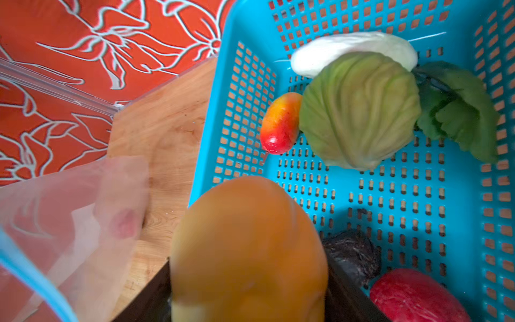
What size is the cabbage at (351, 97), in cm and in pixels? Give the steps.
Real span ~ 8.8 cm
Opposite edges: (327, 66), (393, 153)
Span in the image = sqrt((393 - 327)**2 + (153 - 66)**2) = 109 px
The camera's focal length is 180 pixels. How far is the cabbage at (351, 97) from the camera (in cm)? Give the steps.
Distance from the camera = focal length * real span / span in the image = 180 * 8.8 / 109 = 14.5 cm
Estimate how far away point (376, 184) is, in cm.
19.2
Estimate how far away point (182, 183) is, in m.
0.369
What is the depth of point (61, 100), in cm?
56.8
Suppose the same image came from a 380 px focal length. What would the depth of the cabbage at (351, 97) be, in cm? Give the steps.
Distance from the camera = focal length * real span / span in the image = 380 * 8.8 / 109 = 30.7 cm
